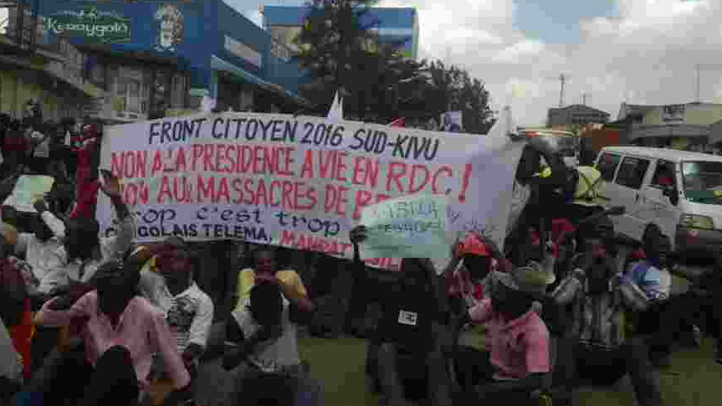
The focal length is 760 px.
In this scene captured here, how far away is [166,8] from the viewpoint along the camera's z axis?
27.3 metres

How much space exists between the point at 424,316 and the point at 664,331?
2.60 meters

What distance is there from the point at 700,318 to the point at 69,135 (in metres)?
10.5

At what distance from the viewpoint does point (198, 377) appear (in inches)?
218

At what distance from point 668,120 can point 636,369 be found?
35.9m

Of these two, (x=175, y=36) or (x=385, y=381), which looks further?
(x=175, y=36)

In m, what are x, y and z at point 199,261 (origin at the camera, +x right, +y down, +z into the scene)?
(-1.60, 0.58, 7.43)

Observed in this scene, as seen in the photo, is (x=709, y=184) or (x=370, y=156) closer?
(x=370, y=156)

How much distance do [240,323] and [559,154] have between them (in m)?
4.86

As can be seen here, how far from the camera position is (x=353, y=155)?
7174mm

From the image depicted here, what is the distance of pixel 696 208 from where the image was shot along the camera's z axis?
10.6m

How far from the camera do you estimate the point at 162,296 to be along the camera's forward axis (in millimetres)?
5012

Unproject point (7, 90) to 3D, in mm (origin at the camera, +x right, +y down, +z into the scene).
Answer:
(-9148, -2904, 19263)

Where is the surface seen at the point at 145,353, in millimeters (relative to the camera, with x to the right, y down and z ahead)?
(-1238, 864, 4311)

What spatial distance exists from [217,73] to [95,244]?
23690 millimetres

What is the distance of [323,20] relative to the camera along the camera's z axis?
29420mm

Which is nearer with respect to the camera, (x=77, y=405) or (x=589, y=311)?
(x=77, y=405)

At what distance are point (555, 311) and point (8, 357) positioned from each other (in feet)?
11.5

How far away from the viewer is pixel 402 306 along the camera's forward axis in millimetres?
5140

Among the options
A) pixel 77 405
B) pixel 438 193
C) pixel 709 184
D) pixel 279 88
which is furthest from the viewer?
pixel 279 88

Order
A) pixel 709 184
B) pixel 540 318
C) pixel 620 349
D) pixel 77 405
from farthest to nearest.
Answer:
pixel 709 184 → pixel 620 349 → pixel 540 318 → pixel 77 405

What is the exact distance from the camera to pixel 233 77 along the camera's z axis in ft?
97.1

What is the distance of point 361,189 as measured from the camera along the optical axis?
7135 millimetres
